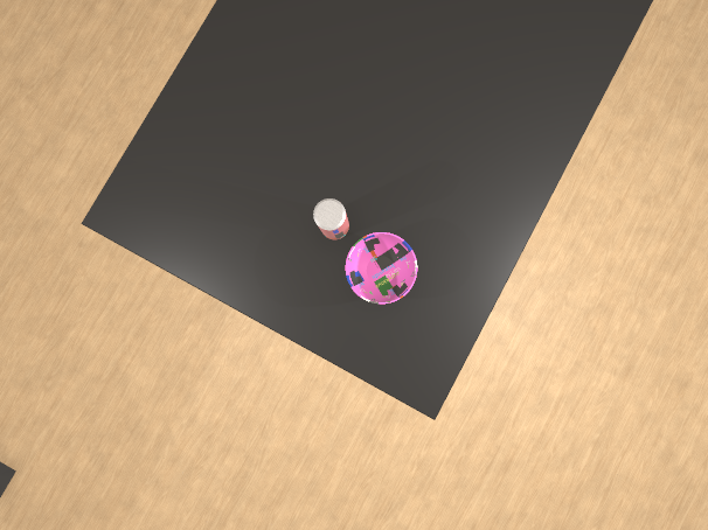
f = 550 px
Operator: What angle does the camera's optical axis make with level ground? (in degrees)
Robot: 85°.
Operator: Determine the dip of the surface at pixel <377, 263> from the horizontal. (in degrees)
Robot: 2°.
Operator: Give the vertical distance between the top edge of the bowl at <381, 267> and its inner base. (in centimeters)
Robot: 6.4 centimetres.
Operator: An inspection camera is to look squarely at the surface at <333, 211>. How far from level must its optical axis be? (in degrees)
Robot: 90°.
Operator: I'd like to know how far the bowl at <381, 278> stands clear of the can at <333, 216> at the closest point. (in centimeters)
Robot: 3.0 centimetres.
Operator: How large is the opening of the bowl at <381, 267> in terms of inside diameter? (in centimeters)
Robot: 12.0 centimetres.
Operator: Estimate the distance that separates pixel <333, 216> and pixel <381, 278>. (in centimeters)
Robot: 17.9 centimetres.
